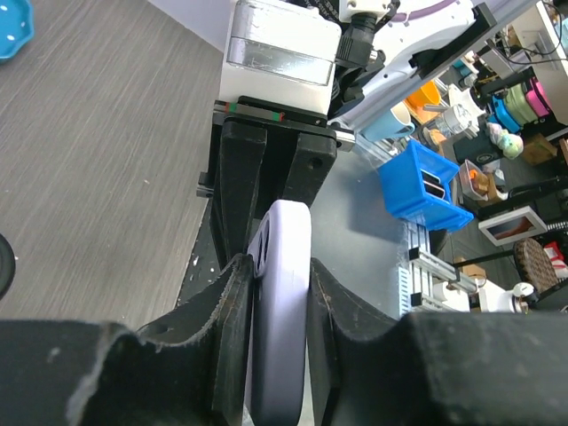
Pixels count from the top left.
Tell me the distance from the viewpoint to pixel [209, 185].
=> I'd say 9.7 in.
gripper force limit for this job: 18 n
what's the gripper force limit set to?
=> the gripper force limit is 18 n.
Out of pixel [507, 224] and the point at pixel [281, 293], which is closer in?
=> The closer one is the point at pixel [281, 293].
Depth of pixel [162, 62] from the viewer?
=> Roughly 24.0 in from the viewpoint.
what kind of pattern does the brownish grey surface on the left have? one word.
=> woodgrain
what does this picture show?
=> a wrist camera view of a gripper holding a pale, smooth object in front of a black and white robot gripper, with a cluttered workspace behind.
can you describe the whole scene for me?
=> dark gripper fingers reach in from the bottom around a pale, rounded object, and a black and white robot gripper is right in front of them. on the left is a plain wood-look surface with part of a blue dish at the edge. on the right there's a blue bin with dark items in it and a messy area full of cups, containers and other stuff.
